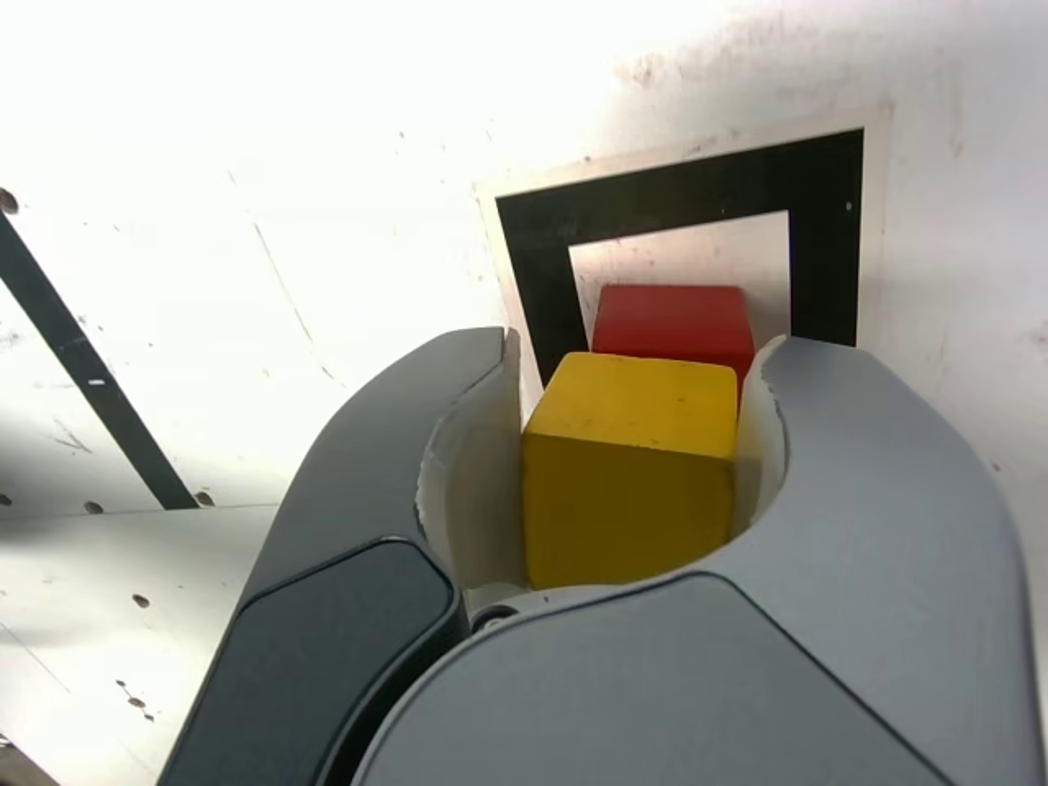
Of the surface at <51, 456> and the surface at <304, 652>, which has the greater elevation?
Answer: the surface at <304, 652>
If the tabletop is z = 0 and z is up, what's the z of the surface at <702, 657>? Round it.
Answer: about 15cm
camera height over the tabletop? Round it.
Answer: about 18cm
